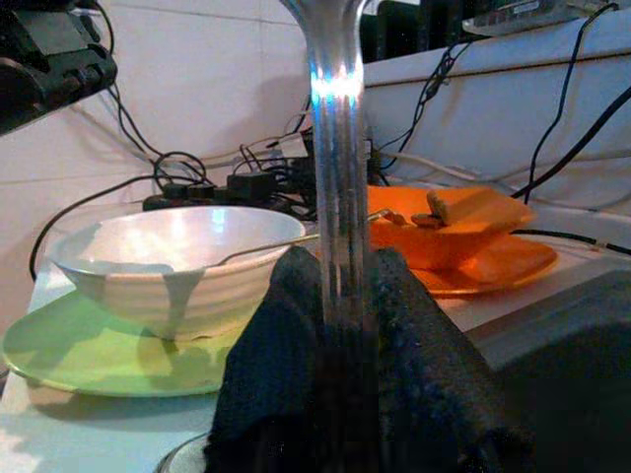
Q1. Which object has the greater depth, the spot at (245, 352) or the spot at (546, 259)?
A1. The spot at (546, 259) sits farther back.

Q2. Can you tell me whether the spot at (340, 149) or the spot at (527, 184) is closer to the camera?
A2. It's the spot at (340, 149).

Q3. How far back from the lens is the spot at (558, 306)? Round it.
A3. That's 31 cm.

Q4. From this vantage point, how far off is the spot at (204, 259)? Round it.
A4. Roughly 31 cm.

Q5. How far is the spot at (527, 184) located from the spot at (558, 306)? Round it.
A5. I'd say 17 cm.

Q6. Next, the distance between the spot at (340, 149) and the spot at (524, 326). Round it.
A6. Approximately 27 cm.

